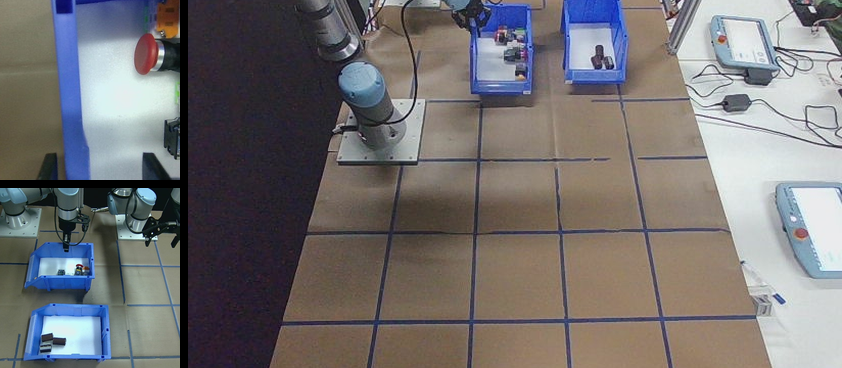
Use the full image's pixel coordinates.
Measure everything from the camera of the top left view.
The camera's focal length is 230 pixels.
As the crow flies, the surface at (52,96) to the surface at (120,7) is 4 inches.
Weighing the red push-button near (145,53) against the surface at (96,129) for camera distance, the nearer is the red push-button near (145,53).
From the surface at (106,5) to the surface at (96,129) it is 5 inches.
